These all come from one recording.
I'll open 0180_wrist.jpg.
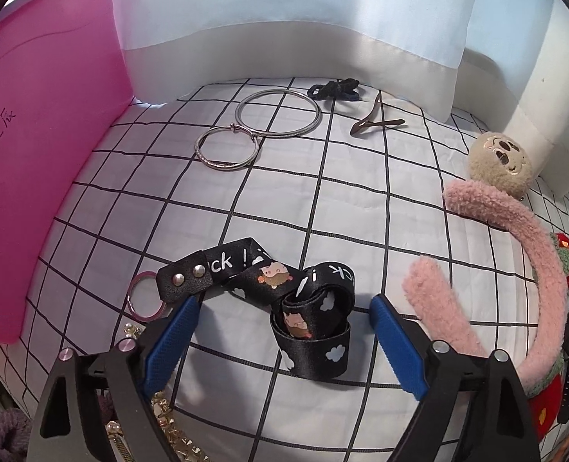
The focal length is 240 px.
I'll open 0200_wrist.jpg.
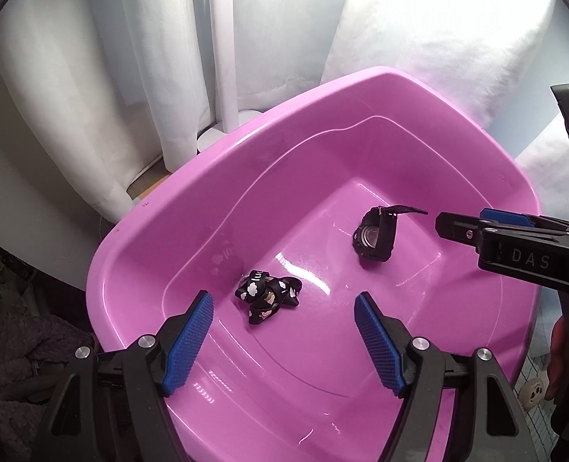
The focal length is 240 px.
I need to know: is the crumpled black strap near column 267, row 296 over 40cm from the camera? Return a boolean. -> false
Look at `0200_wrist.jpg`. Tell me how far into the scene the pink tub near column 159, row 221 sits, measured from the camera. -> Looking through the camera, the pink tub near column 159, row 221 is about 11.9cm away.
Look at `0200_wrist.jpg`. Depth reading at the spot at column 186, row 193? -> The distance from the camera to the spot at column 186, row 193 is 12.5cm.
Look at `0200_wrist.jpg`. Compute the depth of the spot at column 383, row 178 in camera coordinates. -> Measured from the camera, the spot at column 383, row 178 is 32.9cm away.
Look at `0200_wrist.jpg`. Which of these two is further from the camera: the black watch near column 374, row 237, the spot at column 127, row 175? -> Of the pair the black watch near column 374, row 237 and the spot at column 127, row 175, the one farther out is the spot at column 127, row 175.
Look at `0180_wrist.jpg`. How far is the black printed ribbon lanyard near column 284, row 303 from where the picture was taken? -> The black printed ribbon lanyard near column 284, row 303 appears at a camera distance of 9.2cm.
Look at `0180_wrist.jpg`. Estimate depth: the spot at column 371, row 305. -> By my estimate, the spot at column 371, row 305 is 11.0cm from the camera.
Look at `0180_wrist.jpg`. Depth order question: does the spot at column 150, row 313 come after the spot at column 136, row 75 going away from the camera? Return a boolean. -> false
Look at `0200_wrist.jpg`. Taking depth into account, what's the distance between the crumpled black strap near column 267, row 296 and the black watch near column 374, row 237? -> The segment joining the crumpled black strap near column 267, row 296 and the black watch near column 374, row 237 has a length of 14.5cm.
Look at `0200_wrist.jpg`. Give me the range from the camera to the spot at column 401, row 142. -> Looking through the camera, the spot at column 401, row 142 is about 26.4cm away.
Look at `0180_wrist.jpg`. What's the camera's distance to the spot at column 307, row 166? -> The estimated depth of the spot at column 307, row 166 from the camera is 15.8cm.
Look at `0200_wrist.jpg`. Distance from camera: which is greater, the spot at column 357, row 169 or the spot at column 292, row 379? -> Comparing the spot at column 292, row 379 and the spot at column 357, row 169, the more distant object is the spot at column 357, row 169.
